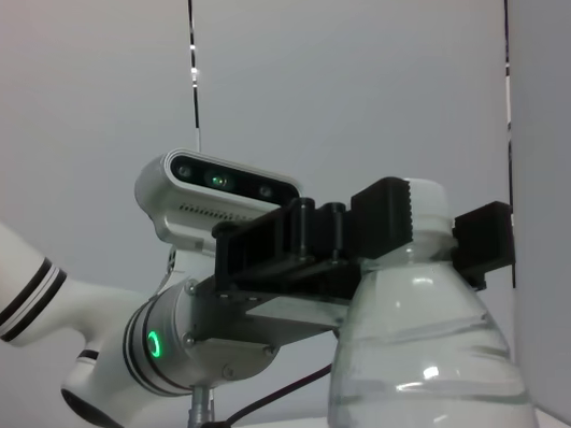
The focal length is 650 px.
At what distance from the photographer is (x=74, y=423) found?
0.791 metres

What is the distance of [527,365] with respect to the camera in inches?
33.40

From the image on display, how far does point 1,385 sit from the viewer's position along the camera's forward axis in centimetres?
77.7

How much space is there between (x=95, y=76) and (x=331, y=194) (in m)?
0.316

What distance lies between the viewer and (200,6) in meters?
0.782

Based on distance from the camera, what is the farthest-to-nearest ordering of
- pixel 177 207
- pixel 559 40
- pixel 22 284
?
pixel 559 40 → pixel 22 284 → pixel 177 207

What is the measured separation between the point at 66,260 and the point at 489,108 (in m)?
0.560

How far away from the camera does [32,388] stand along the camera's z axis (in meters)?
0.783

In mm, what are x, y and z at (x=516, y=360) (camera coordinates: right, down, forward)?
(308, 196, 873)

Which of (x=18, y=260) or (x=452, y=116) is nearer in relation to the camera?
(x=18, y=260)

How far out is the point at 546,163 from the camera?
776 mm

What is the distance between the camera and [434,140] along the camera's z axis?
83.4 centimetres

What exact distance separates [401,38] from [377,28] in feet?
0.106

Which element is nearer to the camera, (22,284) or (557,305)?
(22,284)

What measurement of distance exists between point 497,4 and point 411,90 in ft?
0.506

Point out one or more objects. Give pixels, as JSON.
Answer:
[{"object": "bottle", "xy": [430, 395]}]

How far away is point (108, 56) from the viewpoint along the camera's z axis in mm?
771

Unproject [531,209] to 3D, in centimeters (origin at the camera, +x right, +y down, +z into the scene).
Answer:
(30.5, -0.6, 81.2)
